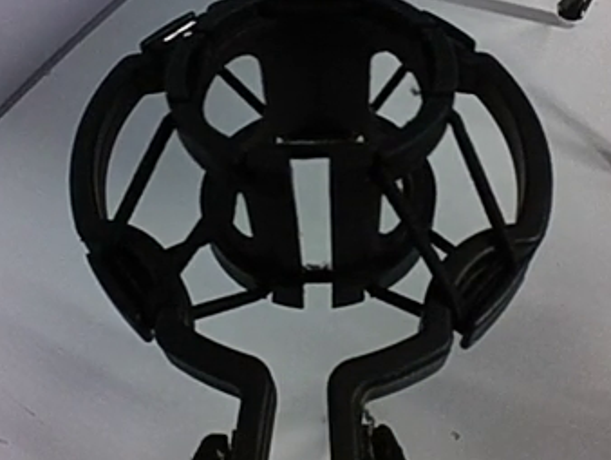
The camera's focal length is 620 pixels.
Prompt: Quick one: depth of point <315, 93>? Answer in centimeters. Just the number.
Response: 14.4

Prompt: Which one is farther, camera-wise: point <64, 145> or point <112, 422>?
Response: point <64, 145>

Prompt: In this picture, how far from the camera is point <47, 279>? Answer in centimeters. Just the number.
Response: 34.1

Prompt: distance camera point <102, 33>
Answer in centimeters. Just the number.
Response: 48.1

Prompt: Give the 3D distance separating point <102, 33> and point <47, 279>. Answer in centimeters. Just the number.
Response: 24.1

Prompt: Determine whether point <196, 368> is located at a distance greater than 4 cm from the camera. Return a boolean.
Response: True

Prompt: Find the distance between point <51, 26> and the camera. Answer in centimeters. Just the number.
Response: 47.2

